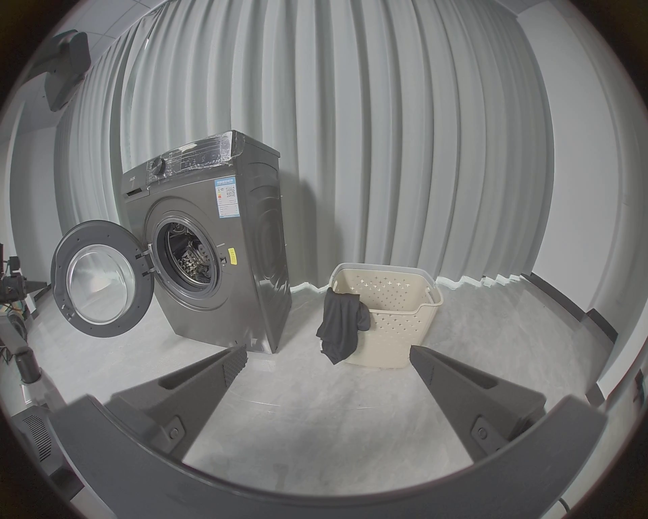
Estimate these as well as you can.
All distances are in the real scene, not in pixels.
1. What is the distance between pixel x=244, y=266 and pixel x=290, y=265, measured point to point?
23.4 inches
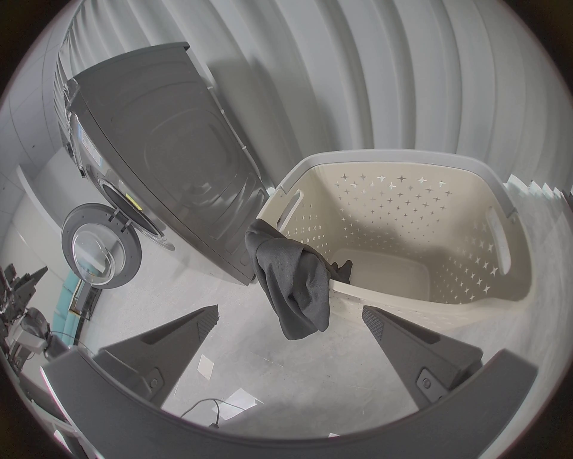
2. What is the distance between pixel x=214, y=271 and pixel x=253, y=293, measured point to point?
6.5 inches
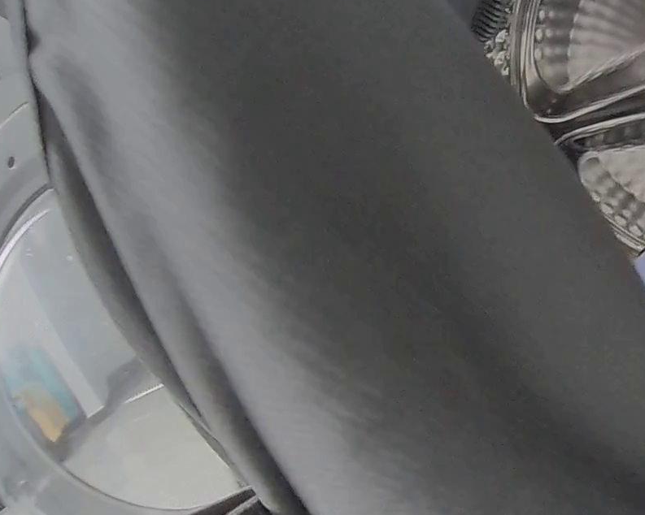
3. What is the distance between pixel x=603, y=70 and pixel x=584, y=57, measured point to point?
1.3 inches
